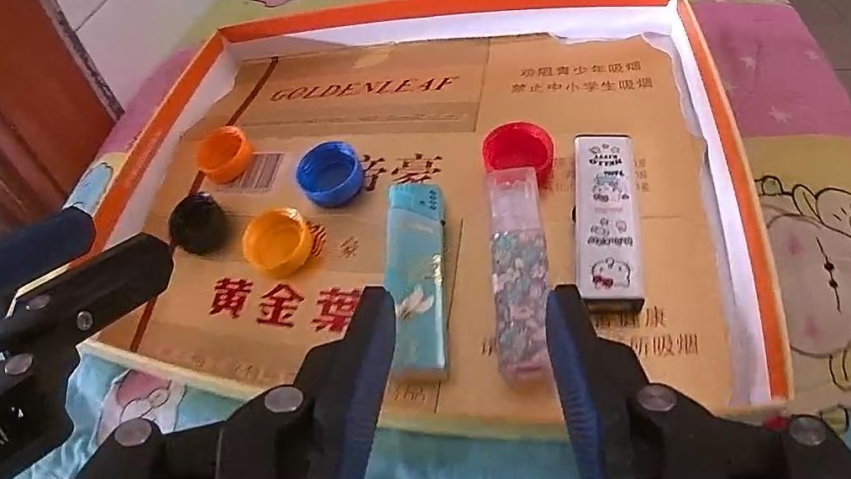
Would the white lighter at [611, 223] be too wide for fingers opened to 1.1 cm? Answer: yes
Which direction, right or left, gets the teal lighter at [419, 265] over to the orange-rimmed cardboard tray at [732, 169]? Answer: right
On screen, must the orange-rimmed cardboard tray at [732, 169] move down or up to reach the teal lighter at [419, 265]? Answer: down
